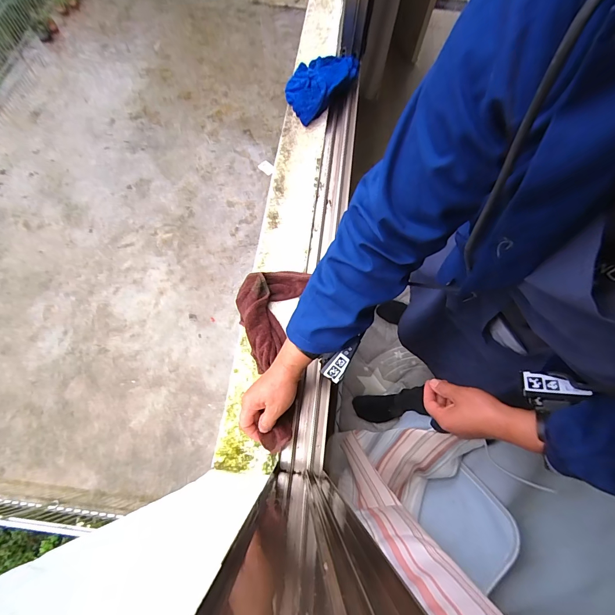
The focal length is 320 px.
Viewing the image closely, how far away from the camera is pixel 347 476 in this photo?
854mm

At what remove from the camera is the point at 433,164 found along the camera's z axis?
0.246m

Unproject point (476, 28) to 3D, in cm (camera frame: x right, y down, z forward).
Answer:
(9.4, -15.5, 18.0)

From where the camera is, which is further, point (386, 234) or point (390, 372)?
point (390, 372)

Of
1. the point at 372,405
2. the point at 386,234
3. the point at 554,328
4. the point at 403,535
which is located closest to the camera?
the point at 554,328

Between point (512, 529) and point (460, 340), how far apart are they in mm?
390

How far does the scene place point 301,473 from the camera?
49.5 cm

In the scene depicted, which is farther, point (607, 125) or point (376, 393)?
point (376, 393)

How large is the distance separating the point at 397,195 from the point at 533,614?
0.848 metres

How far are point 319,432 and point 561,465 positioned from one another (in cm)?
30.8

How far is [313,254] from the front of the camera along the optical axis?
0.640 m

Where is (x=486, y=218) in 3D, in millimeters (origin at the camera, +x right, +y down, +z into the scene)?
(119, -59, 214)

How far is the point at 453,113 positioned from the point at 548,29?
58 millimetres

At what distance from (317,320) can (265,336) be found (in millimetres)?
165

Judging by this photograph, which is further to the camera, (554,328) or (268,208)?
(268,208)

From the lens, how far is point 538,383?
1.242ft

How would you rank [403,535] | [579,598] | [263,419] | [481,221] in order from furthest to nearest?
[579,598] → [403,535] → [263,419] → [481,221]

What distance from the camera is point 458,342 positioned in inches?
23.31

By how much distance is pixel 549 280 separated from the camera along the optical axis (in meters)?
0.228

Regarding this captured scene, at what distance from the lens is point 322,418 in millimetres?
528

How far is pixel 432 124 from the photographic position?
0.230 m

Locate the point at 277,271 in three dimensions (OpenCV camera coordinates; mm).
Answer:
(-58, -69, 623)

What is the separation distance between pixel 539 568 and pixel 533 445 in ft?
1.708
